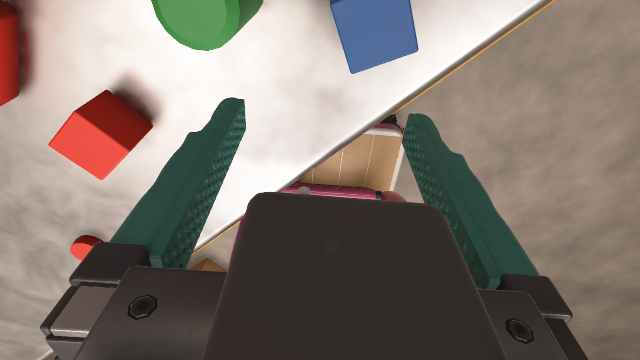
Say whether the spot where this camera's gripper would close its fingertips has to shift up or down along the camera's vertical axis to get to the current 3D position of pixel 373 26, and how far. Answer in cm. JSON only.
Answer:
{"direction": "up", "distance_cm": 7.3}

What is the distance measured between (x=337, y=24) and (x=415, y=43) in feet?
0.182

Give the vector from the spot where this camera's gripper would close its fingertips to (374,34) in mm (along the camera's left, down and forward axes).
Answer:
(-34, -69, 56)

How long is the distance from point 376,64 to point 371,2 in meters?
0.040

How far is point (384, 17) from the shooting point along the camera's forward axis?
216 millimetres

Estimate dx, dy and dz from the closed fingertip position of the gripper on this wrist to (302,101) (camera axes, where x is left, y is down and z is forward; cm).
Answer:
(1.9, -4.3, 13.9)

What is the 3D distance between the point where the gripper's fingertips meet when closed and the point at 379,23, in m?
0.098

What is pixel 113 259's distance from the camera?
0.073 metres

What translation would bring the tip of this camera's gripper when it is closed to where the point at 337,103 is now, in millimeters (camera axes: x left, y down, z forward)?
(-13, -42, 139)

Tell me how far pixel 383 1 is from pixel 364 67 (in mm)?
43

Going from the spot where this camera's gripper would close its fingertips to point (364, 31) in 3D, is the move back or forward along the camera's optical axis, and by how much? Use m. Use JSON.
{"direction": "forward", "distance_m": 0.055}

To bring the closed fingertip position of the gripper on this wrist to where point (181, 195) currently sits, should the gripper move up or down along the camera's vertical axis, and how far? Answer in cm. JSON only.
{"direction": "down", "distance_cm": 3.5}

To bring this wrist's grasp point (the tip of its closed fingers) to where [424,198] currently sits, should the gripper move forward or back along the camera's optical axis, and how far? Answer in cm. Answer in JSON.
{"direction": "back", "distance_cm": 3.4}

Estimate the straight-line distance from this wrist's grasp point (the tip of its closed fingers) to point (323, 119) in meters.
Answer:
0.152

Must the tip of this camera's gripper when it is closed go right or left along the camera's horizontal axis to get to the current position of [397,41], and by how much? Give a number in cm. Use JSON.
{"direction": "right", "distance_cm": 5.0}

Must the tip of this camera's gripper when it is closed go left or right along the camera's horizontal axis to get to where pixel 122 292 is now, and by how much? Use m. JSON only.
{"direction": "left", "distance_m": 0.039}

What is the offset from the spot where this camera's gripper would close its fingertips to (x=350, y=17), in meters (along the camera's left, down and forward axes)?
(-0.017, -0.078, 0.051)

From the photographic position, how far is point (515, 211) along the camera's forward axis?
1458 millimetres

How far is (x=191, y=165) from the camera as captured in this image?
0.109 meters

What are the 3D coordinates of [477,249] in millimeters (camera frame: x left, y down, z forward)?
(-43, 19, 90)
